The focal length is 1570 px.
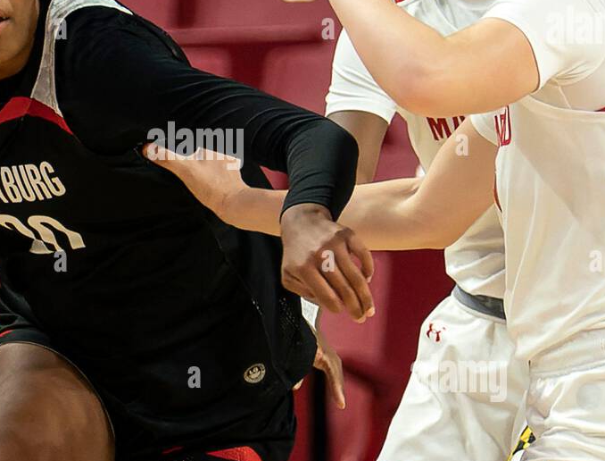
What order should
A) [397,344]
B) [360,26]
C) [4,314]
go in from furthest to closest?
[397,344], [4,314], [360,26]

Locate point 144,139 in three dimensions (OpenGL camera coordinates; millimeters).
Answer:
(-248, 142, -2447)

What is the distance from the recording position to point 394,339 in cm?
424

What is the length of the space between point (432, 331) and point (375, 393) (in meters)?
1.23

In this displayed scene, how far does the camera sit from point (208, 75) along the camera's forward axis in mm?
2338

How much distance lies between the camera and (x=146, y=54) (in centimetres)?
239

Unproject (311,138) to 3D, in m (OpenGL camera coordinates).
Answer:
(0.01, 0.12, -2.11)

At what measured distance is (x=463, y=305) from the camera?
2857 millimetres

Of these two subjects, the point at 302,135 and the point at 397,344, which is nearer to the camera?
the point at 302,135

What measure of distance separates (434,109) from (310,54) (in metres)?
2.87

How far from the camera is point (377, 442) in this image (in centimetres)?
407

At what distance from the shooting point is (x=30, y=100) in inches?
99.8

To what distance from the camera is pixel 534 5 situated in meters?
1.92

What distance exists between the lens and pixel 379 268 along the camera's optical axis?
4243 mm

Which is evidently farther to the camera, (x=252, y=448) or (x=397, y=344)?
(x=397, y=344)

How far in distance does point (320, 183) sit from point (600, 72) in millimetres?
378

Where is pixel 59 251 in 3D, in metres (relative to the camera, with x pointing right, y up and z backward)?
(-0.41, -0.04, -2.61)

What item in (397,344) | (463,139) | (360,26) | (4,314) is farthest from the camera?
(397,344)

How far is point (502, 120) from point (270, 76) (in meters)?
2.66

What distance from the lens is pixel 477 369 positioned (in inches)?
109

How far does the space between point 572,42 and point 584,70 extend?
5 centimetres

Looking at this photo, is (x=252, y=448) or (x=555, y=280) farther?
(x=252, y=448)

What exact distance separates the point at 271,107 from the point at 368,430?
205 cm
